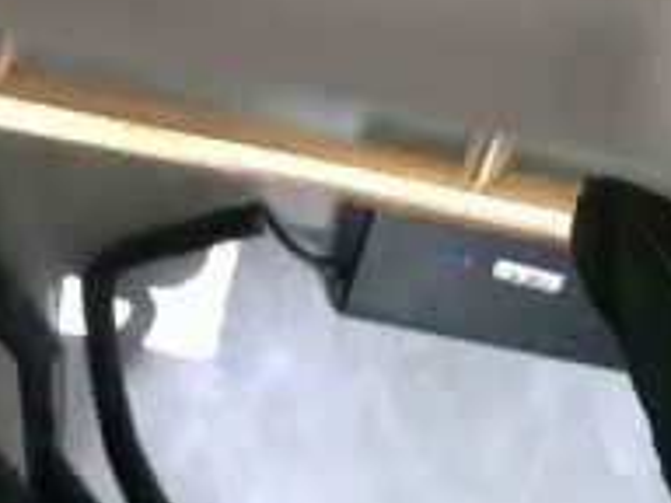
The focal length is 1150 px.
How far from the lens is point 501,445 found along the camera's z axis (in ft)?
2.623

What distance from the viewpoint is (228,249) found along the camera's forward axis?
2.312 feet

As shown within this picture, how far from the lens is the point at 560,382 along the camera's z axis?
2.586ft

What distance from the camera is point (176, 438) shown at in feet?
2.477

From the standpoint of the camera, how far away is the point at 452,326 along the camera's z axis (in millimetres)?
737

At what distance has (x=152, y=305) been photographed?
0.710m

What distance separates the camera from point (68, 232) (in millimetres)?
683

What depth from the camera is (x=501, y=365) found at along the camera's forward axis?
776 mm
